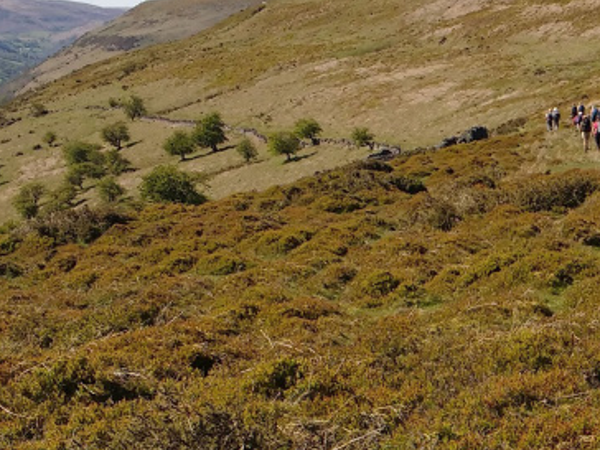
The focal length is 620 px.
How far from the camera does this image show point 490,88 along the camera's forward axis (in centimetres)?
6377

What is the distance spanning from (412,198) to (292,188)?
9353 mm

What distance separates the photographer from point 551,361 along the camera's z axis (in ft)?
31.8

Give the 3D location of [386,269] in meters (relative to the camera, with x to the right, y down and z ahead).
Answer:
(2.47, 1.24, 17.17)

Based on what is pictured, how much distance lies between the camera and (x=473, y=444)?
754 centimetres

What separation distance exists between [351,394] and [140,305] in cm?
826

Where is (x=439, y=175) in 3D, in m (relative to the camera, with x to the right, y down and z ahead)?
(7.65, -2.70, 32.91)

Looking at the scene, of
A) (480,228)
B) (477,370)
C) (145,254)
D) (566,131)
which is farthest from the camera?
(566,131)

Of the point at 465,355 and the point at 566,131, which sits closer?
the point at 465,355

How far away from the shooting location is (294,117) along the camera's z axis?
7790cm

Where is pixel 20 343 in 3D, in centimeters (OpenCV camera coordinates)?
(-625, 269, 1521)

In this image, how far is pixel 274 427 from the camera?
7.71 m

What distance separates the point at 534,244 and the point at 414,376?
832 centimetres

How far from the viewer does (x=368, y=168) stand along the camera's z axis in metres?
36.2

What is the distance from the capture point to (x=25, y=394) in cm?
1147

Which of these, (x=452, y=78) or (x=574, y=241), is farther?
(x=452, y=78)

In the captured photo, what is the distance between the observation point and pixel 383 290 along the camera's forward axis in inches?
623

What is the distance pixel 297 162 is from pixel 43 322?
41768 millimetres

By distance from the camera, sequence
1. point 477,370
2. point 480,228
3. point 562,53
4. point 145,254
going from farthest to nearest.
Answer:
point 562,53, point 145,254, point 480,228, point 477,370

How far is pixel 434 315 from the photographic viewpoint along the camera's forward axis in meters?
13.2

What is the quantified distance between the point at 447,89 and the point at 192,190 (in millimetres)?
31888

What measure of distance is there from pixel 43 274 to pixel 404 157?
26.3 meters

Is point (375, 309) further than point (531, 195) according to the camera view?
No
